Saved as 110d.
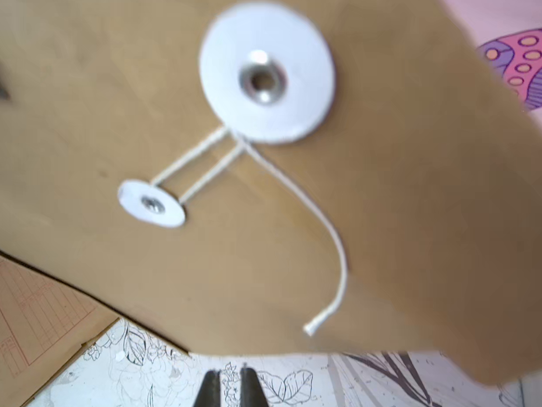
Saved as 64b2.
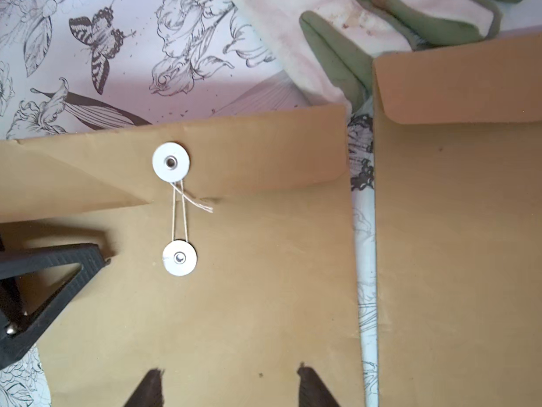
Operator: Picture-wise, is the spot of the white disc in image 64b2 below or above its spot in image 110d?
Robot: below
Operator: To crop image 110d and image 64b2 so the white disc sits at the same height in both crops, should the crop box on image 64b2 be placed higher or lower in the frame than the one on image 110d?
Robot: lower
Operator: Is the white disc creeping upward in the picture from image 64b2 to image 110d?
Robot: yes
